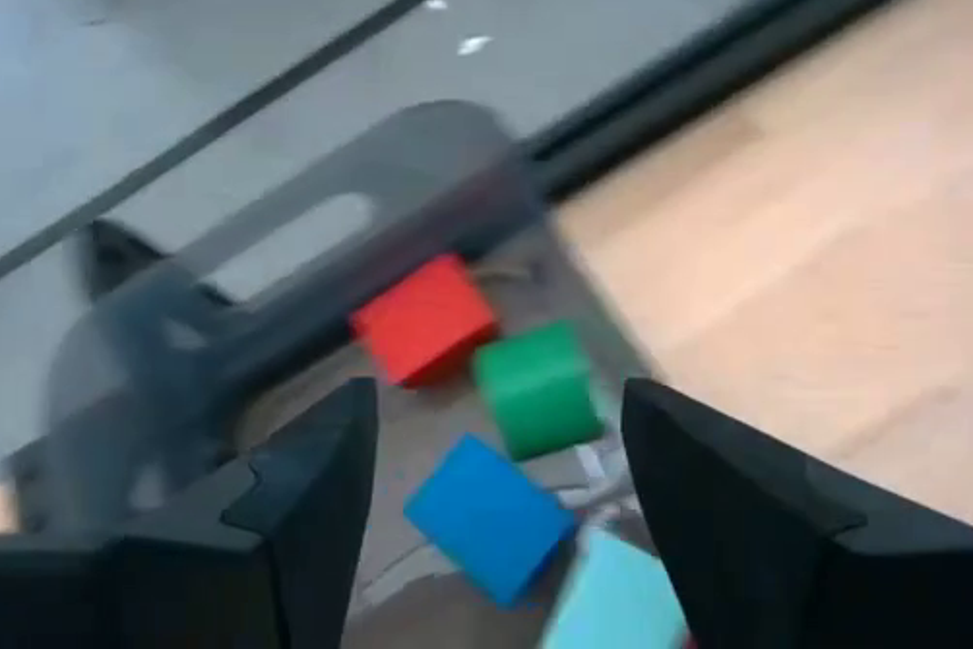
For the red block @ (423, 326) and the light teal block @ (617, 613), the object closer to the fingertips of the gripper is the light teal block.
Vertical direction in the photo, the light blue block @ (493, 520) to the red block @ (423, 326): up.
